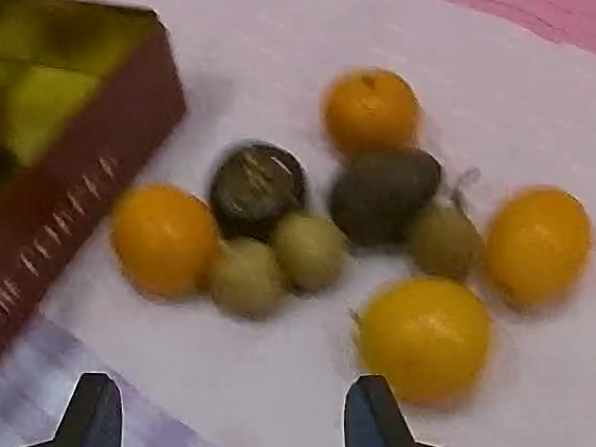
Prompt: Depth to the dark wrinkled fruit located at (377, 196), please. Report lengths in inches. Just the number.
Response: 8.4

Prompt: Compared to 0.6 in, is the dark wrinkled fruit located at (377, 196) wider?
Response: Yes

